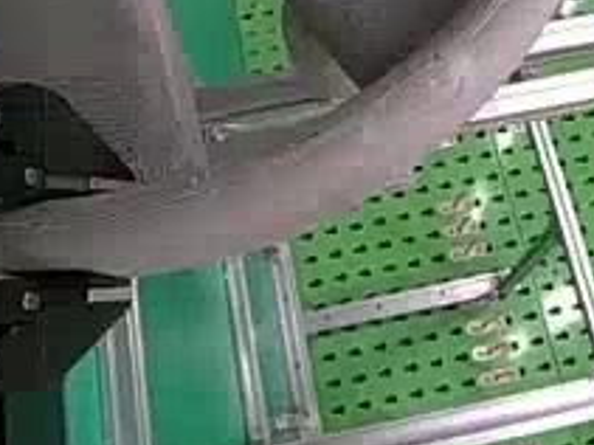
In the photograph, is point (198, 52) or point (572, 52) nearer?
point (572, 52)

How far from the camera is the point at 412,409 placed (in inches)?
43.92

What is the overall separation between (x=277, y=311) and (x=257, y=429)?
44.5 cm

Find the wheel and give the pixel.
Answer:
(342, 184)

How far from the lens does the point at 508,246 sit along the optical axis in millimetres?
1188

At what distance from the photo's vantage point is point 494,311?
1150 millimetres

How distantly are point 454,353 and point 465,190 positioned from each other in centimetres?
33.9

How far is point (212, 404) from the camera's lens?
1.935ft

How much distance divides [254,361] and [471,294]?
21.76 inches

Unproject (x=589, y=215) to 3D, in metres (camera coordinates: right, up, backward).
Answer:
(0.602, 0.015, -1.184)

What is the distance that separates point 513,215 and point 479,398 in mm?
376

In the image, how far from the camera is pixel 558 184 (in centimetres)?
74.1

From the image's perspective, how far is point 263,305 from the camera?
40.47 inches

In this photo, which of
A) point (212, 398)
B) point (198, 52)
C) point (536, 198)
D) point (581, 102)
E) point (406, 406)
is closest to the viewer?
point (581, 102)

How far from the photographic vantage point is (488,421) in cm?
32.0

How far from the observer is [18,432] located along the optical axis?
311 millimetres

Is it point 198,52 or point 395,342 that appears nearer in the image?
point 198,52

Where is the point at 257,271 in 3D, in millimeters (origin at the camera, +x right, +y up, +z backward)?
(-63, -84, -1045)
